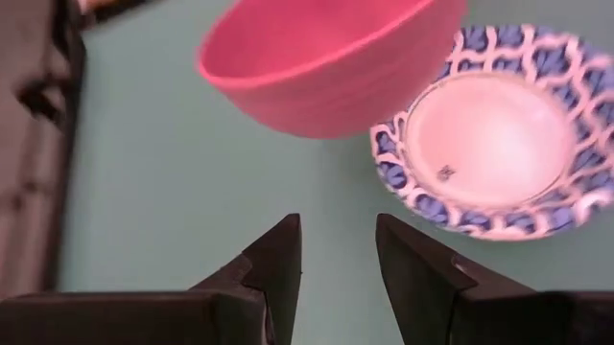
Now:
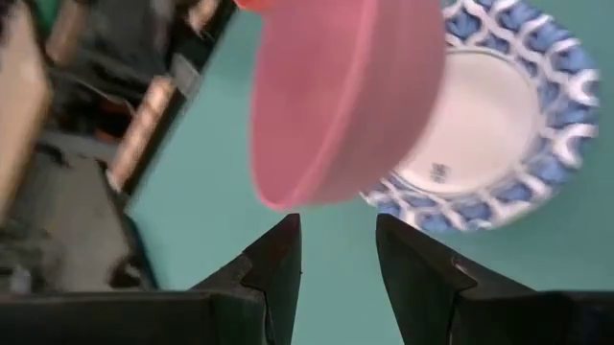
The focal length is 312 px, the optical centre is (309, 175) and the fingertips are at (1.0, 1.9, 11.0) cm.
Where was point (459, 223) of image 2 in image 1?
[456, 223]
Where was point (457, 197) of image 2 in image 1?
[458, 202]
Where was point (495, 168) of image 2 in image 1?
[504, 196]
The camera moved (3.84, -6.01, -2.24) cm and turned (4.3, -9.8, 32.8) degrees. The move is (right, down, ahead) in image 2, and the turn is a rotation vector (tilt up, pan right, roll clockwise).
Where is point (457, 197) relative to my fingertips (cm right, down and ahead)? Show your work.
In image 1: (458, 202)
Lens distortion: small
With the camera's turn undone = (458, 202) rotated by (-4.3, 9.8, -32.8) degrees = (523, 118)
Parallax in y = 118 - 197 = -79 px
Pixels from centre = 118 - 175 = -57 px
Depth = (focal length * move down - pixels from centre * move ahead) / parallax = (312 * (-6.01) - (-57) * (-2.24)) / (-79) = (-1875.12 - 127.68) / (-79) = -2002.8 / (-79) = 25.4 cm
Right of the camera = (x - centre x) * depth / focal length = (457 - 309) * 25.4 / 312 = 12.0 cm
Down from the camera = (y - centre y) * depth / focal length = (197 - 175) * 25.4 / 312 = 1.8 cm
Offset = (right, down, depth) - fingertips = (12.0, 1.8, 25.4) - (1.0, 1.9, 11.0) = (11.0, -0.1, 14.4) cm
Between the fingers? no
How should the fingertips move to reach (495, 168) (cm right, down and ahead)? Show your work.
In image 1: (504, 196)
Lens distortion: small
With the camera's turn undone = (504, 196) rotated by (-4.3, 9.8, -32.8) degrees = (567, 83)
Parallax in y = 83 - 168 = -85 px
Pixels from centre = 83 - 175 = -92 px
Depth = (focal length * move down - pixels from centre * move ahead) / parallax = (312 * (-6.01) - (-92) * (-2.24)) / (-85) = (-1875.12 - 206.08) / (-85) = -2081.2 / (-85) = 24.5 cm
Right of the camera = (x - centre x) * depth / focal length = (495 - 309) * 24.5 / 312 = 14.6 cm
Down from the camera = (y - centre y) * depth / focal length = (168 - 175) * 24.5 / 312 = -0.5 cm
Offset = (right, down, depth) - fingertips = (14.6, -0.5, 24.5) - (1.0, 1.9, 11.0) = (13.6, -2.4, 13.5) cm
Between the fingers? no
